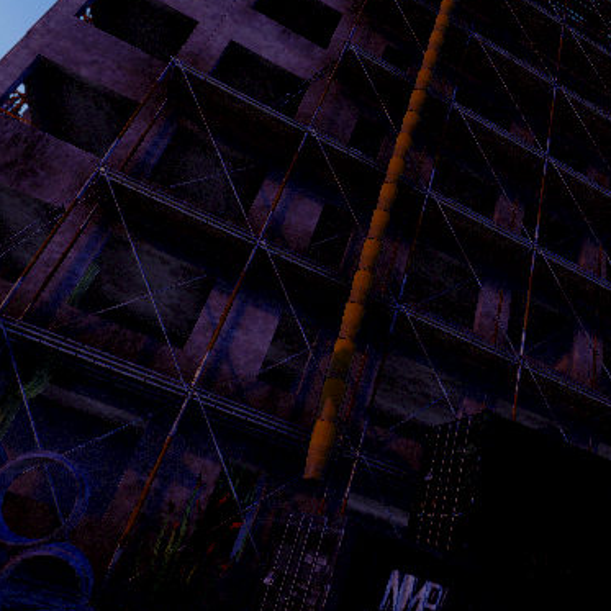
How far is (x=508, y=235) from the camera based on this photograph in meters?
16.0

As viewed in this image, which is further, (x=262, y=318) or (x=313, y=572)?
(x=262, y=318)

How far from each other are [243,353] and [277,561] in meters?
5.85

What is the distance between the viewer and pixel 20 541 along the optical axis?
778 centimetres

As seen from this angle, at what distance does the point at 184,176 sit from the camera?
18.9m

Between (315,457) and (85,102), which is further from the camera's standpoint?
(85,102)

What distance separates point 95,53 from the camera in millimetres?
15627

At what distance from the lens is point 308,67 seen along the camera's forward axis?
58.8 feet

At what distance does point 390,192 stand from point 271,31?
8306mm

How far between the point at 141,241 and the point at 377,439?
816cm

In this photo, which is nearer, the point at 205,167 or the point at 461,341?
the point at 461,341

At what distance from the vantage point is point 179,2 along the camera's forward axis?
17156 mm

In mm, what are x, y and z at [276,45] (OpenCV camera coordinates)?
(-968, -8994, 17814)

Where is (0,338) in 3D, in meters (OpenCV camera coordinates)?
(-6.58, 0.68, 12.36)

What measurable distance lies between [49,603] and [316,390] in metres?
7.09

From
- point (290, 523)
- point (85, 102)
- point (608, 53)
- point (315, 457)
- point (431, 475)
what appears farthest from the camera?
point (608, 53)

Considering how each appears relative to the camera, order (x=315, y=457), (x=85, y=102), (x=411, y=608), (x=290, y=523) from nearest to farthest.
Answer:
1. (x=411, y=608)
2. (x=290, y=523)
3. (x=315, y=457)
4. (x=85, y=102)

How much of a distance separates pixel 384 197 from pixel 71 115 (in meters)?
11.1

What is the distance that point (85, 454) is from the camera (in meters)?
19.5

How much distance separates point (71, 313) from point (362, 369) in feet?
24.3

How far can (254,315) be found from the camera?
1440cm

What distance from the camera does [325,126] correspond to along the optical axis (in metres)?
17.3

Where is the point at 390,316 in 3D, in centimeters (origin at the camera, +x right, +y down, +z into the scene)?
(244, 31, 1464)
